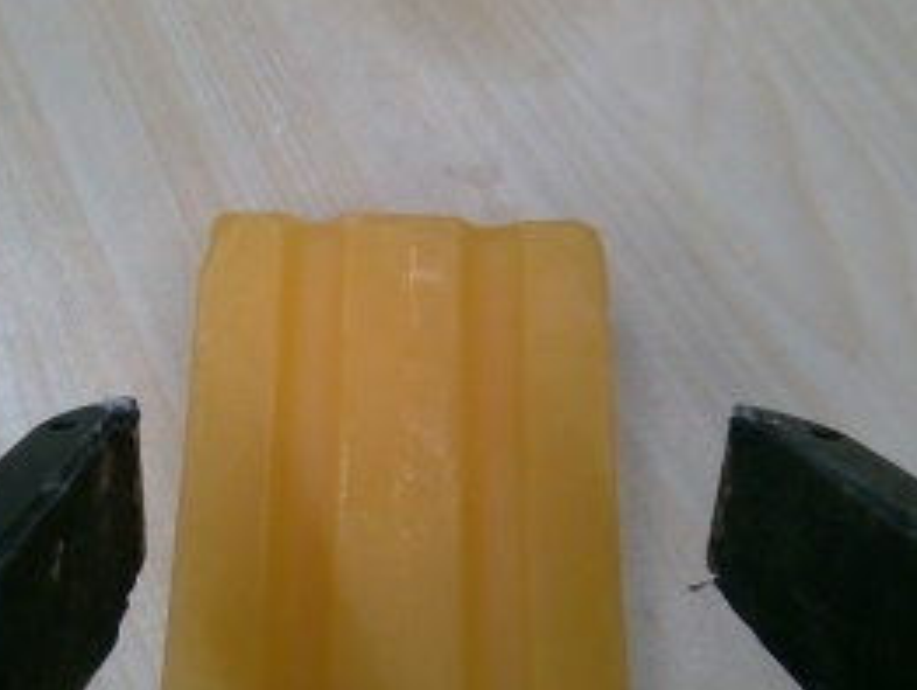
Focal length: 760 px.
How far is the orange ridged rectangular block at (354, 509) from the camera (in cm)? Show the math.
True size ≈ 7.0 cm
Edge pixels: (180, 509), (617, 509)
Size in pixels = 617 - 180 = 437 px
Depth = focal length × true size / size in pixels = 760 × 7.0 / 437 = 12.2 cm
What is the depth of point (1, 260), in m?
0.165
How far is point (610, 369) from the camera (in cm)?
12.7
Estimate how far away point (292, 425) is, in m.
0.125
